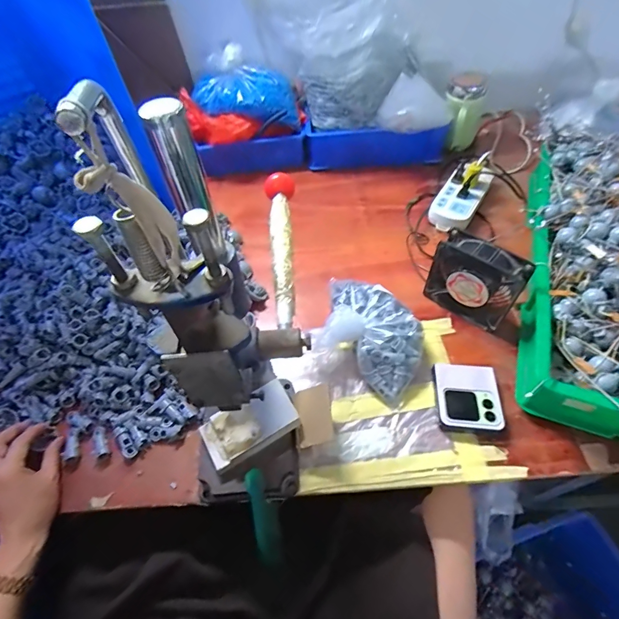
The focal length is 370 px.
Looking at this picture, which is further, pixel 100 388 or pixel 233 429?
pixel 100 388

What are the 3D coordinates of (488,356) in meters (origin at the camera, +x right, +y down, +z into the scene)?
(0.252, 0.066, 0.520)

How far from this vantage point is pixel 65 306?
0.533m

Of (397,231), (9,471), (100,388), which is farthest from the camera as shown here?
(397,231)

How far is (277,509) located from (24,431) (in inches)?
13.21

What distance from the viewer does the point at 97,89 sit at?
175 millimetres

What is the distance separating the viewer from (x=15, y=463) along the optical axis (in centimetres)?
43.4

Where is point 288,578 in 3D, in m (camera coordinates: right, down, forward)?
(-0.027, 0.340, 0.464)

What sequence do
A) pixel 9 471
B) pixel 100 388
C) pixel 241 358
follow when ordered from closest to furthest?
pixel 241 358 → pixel 9 471 → pixel 100 388

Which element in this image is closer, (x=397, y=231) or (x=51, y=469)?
(x=51, y=469)

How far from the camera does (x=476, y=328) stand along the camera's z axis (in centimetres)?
56.1

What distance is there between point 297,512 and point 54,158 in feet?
2.702

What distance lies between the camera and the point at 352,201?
0.772m

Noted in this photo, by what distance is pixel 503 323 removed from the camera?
55.0 cm

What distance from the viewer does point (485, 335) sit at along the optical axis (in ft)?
1.808

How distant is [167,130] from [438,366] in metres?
0.422

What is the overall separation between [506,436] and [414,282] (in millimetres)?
277

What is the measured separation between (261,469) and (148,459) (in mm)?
161

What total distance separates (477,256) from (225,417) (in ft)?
1.257

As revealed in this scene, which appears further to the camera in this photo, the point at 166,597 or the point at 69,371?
the point at 69,371

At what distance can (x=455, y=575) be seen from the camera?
1.456 feet

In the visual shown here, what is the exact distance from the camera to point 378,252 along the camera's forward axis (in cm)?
67.7

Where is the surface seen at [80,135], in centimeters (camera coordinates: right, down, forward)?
(-9.7, -7.3, 15.6)
